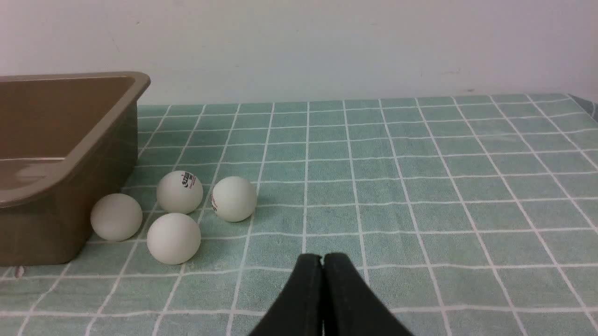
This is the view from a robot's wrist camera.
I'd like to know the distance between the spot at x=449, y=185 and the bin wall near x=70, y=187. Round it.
The Euclidean distance from the spot at x=449, y=185 to the bin wall near x=70, y=187 measures 33 cm.
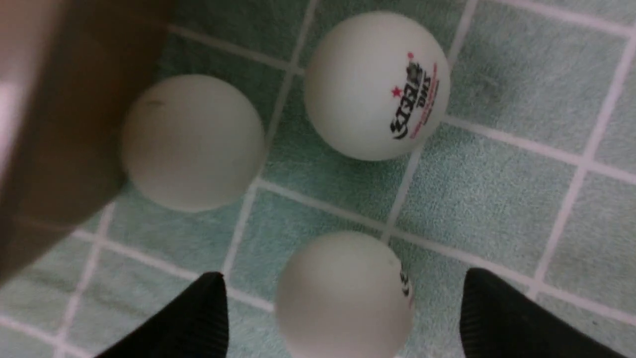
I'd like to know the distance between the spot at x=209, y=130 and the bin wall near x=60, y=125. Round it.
The Euclidean distance from the spot at x=209, y=130 to the bin wall near x=60, y=125 measures 3 cm.
